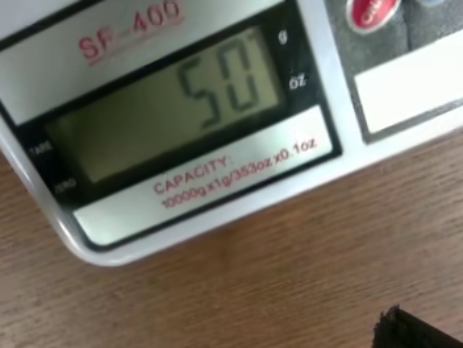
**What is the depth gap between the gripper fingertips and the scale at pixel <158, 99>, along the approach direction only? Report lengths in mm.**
23 mm

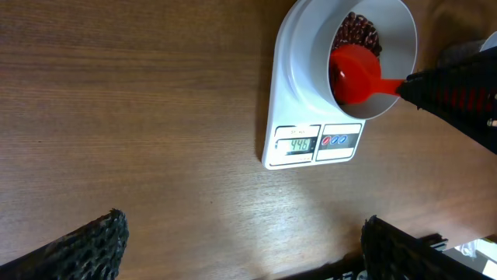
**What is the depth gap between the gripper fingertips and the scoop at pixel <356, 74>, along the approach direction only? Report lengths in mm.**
170 mm

